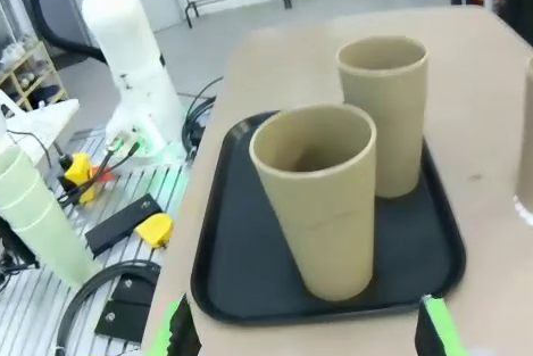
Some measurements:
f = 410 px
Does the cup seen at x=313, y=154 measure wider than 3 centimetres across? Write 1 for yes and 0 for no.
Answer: 1
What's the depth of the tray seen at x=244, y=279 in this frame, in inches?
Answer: 15.3
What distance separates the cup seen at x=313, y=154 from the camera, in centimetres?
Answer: 33.0
